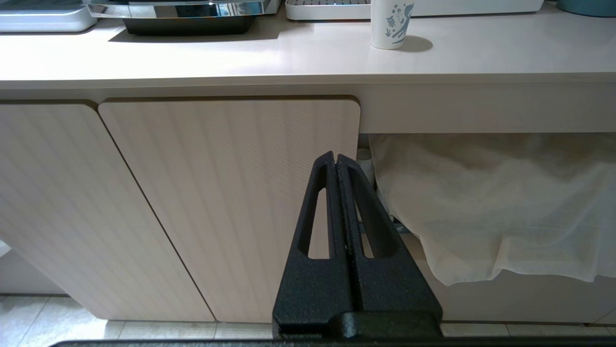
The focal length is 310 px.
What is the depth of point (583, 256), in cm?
74.1
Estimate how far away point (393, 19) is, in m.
0.457
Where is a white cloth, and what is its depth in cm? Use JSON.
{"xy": [501, 198], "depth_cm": 73.1}
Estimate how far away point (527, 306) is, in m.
0.920
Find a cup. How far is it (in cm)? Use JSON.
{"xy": [394, 28], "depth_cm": 46.7}
